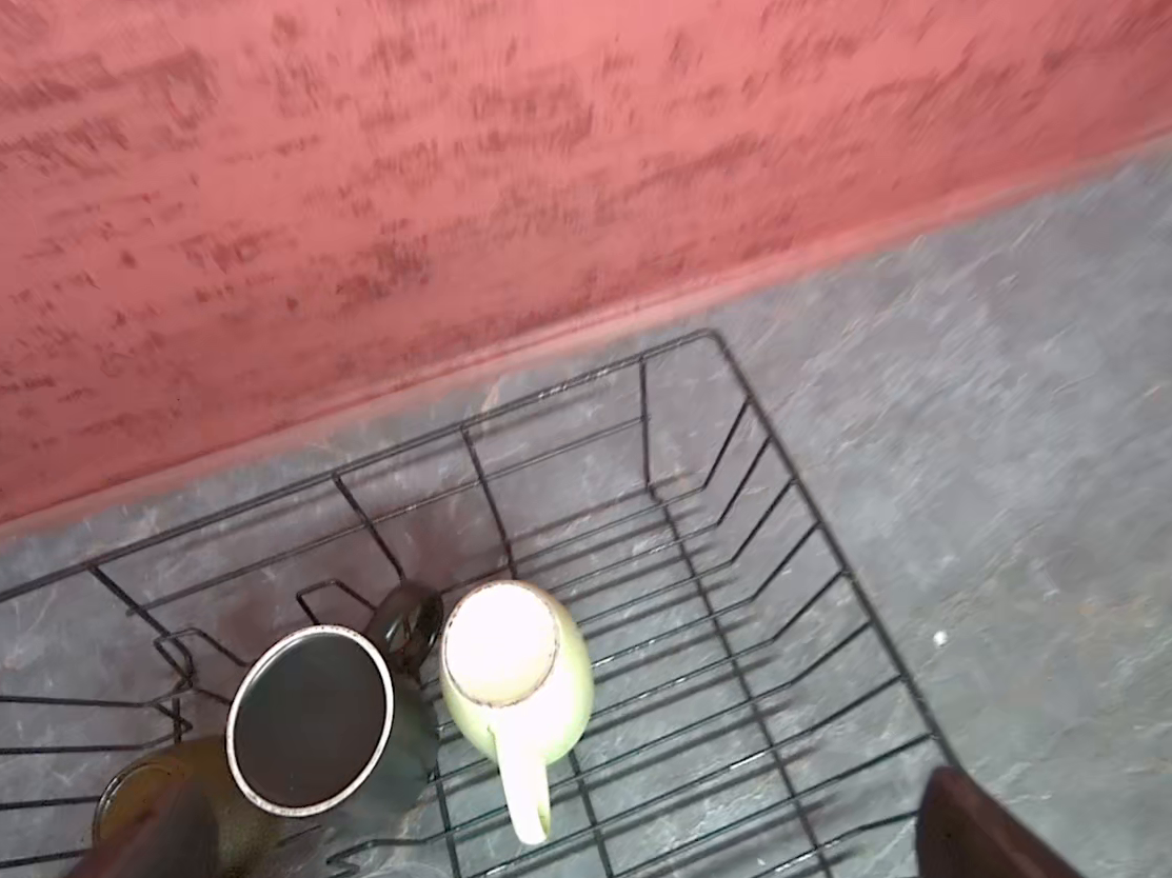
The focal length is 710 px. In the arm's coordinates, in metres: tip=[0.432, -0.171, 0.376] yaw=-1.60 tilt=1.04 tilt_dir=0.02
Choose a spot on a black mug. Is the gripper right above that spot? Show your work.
Black mug: pixel (330, 716)
Spot straight below the gripper: (619, 873)
Gap right in the image ≈ -0.133 m
Gap up in the image ≈ 0.057 m
Image right, in the arm's axes = (cos(yaw), sin(yaw)) = (cos(-1.60), sin(-1.60)) = (-0.029, -1.000)
Image up, in the arm's axes = (-sin(yaw), cos(yaw)) = (1.000, -0.029)
Move = gap right · image right + gap up · image up = -0.133 · (-0.029, -1.000) + 0.057 · (1.000, -0.029) = (0.061, 0.131) m
Goal = tip + move = (0.432, -0.171) + (0.061, 0.131) = (0.493, -0.040) m
Distance to move = √(0.061² + 0.131²) = 0.145 m
Lined up (within 0.02 m)? 0.145 ≥ 0.02, so no
